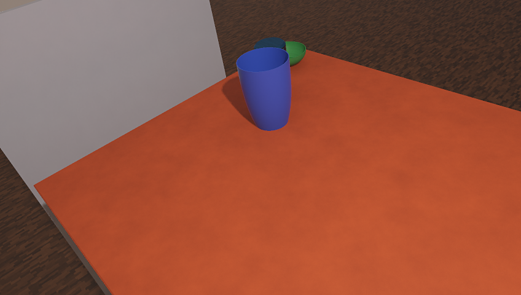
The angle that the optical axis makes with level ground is 38 deg.
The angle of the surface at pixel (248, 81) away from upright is 1 deg.
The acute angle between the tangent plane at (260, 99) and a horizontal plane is 87 deg.
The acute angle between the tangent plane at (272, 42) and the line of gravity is 90 deg.
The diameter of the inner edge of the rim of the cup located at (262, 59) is 10 cm.
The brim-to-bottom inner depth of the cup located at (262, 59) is 14 cm.
